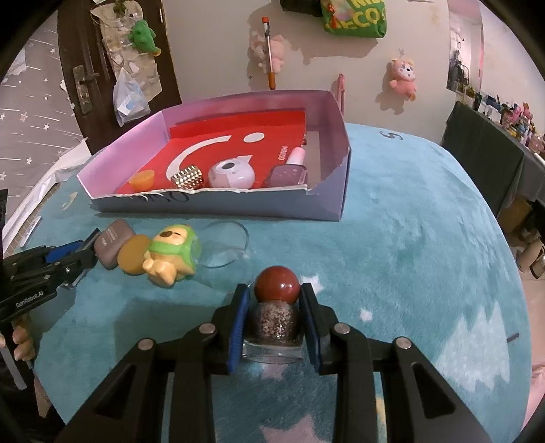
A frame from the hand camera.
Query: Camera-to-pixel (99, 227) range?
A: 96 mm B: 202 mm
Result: B
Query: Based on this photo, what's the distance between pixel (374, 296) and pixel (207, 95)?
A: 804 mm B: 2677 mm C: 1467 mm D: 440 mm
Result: C
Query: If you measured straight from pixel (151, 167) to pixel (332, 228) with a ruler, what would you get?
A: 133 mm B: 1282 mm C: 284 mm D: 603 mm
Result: C
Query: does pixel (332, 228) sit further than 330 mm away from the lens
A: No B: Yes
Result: A
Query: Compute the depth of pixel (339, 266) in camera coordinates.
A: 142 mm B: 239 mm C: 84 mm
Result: A
